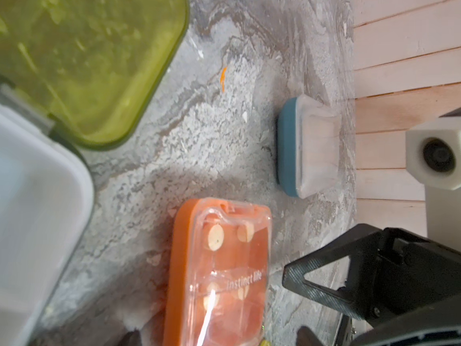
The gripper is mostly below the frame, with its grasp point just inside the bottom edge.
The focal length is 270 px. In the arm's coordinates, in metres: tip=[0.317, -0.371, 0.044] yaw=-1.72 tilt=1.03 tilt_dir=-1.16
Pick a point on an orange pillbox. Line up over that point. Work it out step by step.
Orange pillbox: at (215, 290)
Spot straight below the gripper: (200, 332)
Gap right in the image ≈ 0.007 m
Gap up in the image ≈ 0.012 m
Image right, in the arm's axes = (cos(yaw), sin(yaw)) = (cos(-1.72), sin(-1.72)) = (-0.149, -0.989)
Image up, in the arm's axes = (-sin(yaw), cos(yaw)) = (0.989, -0.149)
Move = gap right × image right + gap up × image up = 0.007 × (-0.149, -0.989) + 0.012 × (0.989, -0.149) = (0.011, -0.009) m
Target = tip + move = (0.317, -0.371) + (0.011, -0.009) = (0.328, -0.380) m
Distance to move = √(0.011² + (-0.009)²) = 0.014 m
Lined up to begin with (within 0.02 m)? 0.014 < 0.02, so yes
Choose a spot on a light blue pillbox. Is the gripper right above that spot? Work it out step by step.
Light blue pillbox: at (305, 145)
Spot straight below the gripper: (200, 332)
Gap right in the image ≈ 0.112 m
Gap up in the image ≈ 0.077 m
Image right, in the arm's axes = (cos(yaw), sin(yaw)) = (cos(-1.72), sin(-1.72)) = (-0.149, -0.989)
Image up, in the arm's axes = (-sin(yaw), cos(yaw)) = (0.989, -0.149)
Move = gap right × image right + gap up × image up = 0.112 × (-0.149, -0.989) + 0.077 × (0.989, -0.149) = (0.059, -0.122) m
Target = tip + move = (0.317, -0.371) + (0.059, -0.122) = (0.376, -0.493) m
Distance to move = √(0.059² + (-0.122)²) = 0.136 m
Lined up (within 0.02 m)? 0.136 ≥ 0.02, so no
